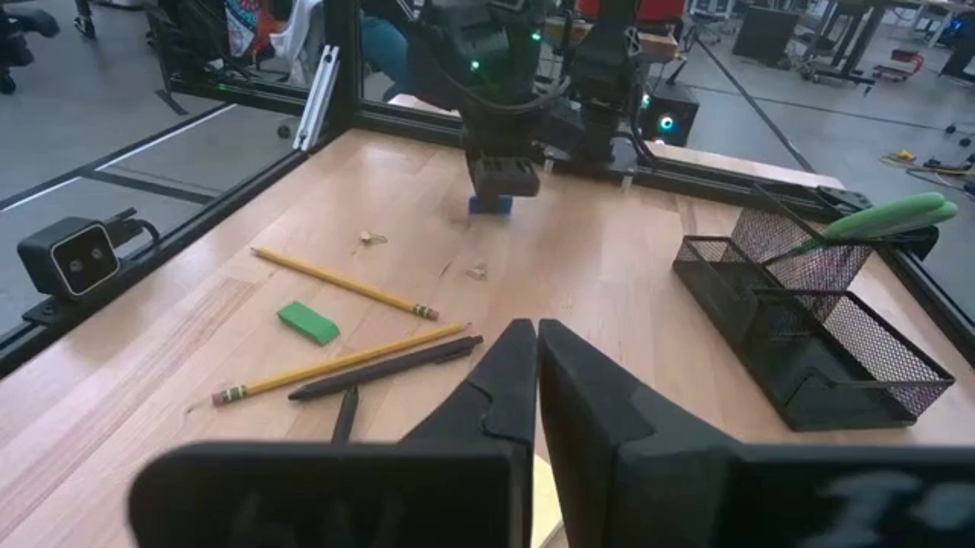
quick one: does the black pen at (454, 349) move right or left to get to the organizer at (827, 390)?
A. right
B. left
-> A
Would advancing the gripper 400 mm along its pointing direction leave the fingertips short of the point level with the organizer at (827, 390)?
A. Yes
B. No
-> B
